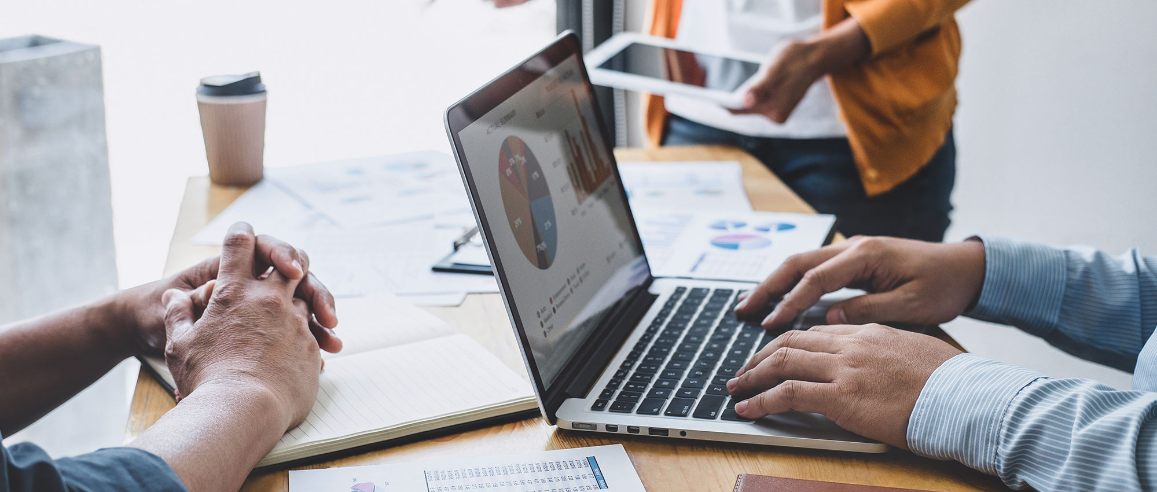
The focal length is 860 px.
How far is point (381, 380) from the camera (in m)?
0.755
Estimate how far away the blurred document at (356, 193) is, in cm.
141.7
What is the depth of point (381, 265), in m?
1.109
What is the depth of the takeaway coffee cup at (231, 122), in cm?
136.9
